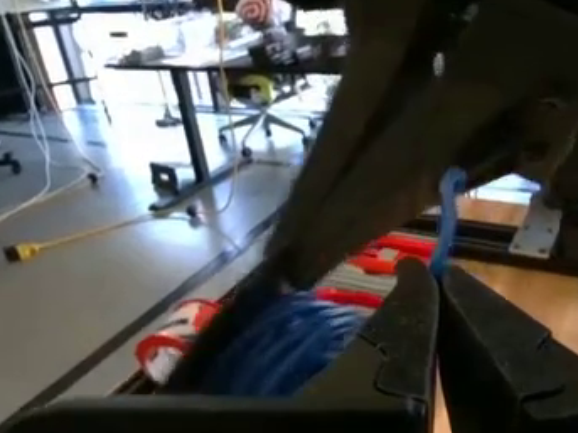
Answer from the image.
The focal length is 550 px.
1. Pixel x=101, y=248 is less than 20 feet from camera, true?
yes
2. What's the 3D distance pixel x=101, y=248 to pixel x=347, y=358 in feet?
around 9.6 feet
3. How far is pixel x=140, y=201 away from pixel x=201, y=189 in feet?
around 1.1 feet
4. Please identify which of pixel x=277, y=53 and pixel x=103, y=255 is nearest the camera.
pixel x=277, y=53
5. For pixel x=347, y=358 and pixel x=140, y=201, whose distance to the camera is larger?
pixel x=140, y=201
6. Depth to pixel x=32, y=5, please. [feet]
around 13.9 feet
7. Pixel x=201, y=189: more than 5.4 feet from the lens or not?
yes
